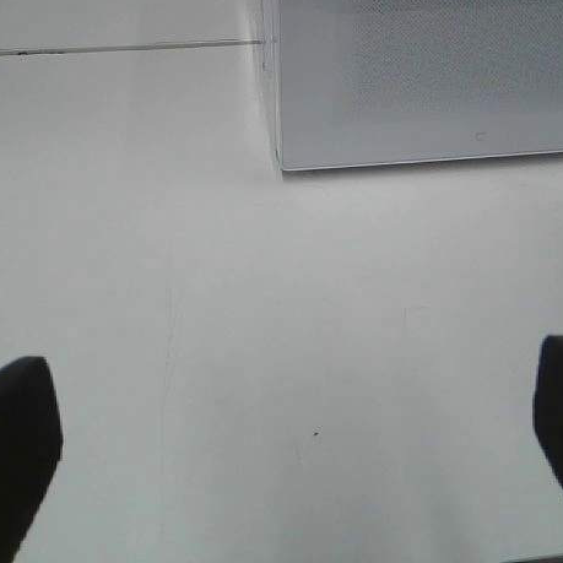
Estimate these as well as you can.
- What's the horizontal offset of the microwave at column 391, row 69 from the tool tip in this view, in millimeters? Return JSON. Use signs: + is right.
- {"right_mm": 73}
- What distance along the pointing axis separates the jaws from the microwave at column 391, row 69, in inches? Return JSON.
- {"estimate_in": 14.3}
